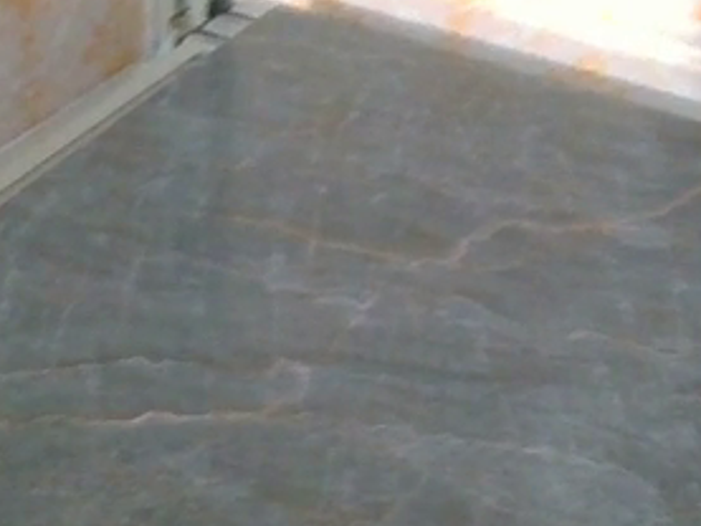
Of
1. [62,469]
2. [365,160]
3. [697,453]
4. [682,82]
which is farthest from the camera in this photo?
[682,82]

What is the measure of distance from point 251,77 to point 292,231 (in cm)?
11.6

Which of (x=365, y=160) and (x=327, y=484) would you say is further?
(x=365, y=160)

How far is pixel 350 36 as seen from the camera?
482 mm

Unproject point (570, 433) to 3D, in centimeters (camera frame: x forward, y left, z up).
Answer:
(27.8, -6.2, -4.8)

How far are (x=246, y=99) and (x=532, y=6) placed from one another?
16.6cm

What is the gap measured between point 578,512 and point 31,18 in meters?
0.328

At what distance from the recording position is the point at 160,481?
250 millimetres

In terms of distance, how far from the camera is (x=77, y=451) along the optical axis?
25.6 centimetres

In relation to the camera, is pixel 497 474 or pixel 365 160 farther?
pixel 365 160

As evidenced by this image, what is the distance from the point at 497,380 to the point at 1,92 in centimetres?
27.2

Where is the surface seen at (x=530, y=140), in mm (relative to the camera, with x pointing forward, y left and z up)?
(417, -76, 52)

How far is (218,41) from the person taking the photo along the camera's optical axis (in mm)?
495

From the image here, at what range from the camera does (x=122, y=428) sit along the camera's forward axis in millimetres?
263

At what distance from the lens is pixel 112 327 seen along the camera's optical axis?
0.296 meters

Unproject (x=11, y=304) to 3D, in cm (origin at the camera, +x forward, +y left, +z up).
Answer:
(29.9, 10.0, -1.2)

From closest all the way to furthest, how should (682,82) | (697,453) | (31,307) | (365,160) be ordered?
(697,453)
(31,307)
(365,160)
(682,82)

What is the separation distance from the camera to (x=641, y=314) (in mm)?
327

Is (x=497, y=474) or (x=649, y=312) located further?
(x=649, y=312)

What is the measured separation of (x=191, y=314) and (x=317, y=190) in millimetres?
85

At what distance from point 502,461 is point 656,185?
0.576ft

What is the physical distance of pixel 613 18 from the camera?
0.481 m

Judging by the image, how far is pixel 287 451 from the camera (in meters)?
0.263
